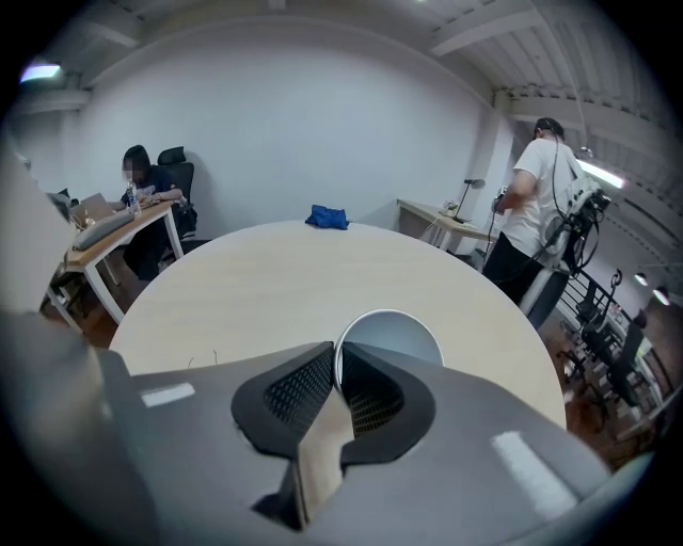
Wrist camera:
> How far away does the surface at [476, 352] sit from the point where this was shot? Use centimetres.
21cm
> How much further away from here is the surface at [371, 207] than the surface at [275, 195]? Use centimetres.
27cm
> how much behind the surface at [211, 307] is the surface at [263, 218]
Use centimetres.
136cm
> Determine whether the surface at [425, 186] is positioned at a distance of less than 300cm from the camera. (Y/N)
Y
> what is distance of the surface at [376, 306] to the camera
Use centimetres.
28cm
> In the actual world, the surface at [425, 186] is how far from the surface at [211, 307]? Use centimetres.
220cm
